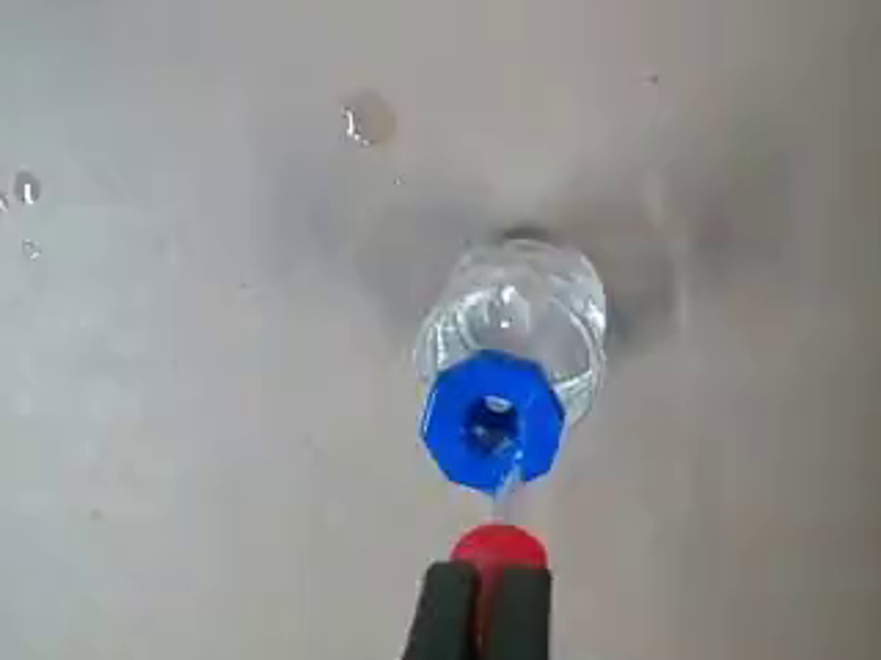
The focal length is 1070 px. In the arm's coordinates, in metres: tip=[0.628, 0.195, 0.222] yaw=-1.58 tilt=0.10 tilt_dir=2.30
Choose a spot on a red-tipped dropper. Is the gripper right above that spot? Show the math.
Red-tipped dropper: pixel (496, 551)
Spot straight below the gripper: (553, 372)
Error right in the picture ≈ 0.001 m
Error up in the picture ≈ 0.009 m, ignoring height (the point only appears below the landing spot because of the viewpoint)
Picture right, in the arm's axes = (cos(yaw), sin(yaw)) = (cos(-1.58), sin(-1.58)) = (-0.009, -1.000)
Picture up, in the arm's axes = (-sin(yaw), cos(yaw)) = (1.000, -0.009)
Move = error right × picture right + error up × picture up = 0.001 × (-0.009, -1.000) + 0.009 × (1.000, -0.009) = (0.009, -0.001) m
Target = tip + move = (0.628, 0.195) + (0.009, -0.001) = (0.637, 0.194) m
Distance to move = √(0.009² + (-0.001)²) = 0.009 m
Lined up (within 0.02 m)? 0.009 < 0.02, so yes
